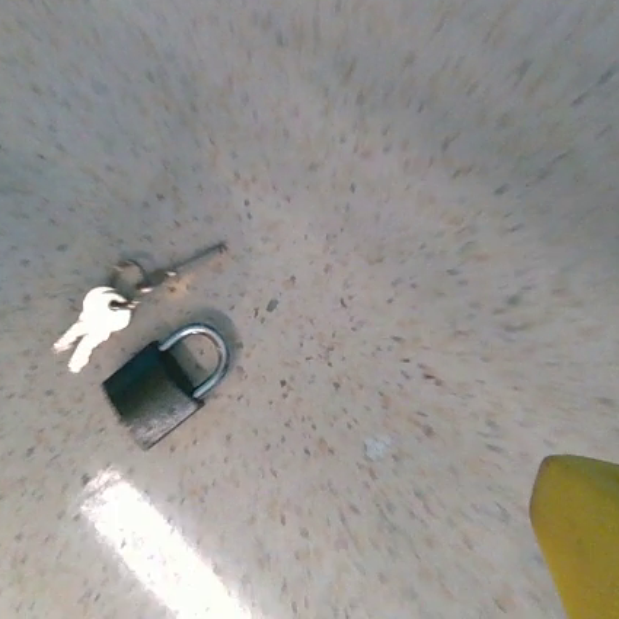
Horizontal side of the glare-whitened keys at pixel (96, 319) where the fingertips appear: right
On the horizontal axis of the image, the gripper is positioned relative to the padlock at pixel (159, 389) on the right.
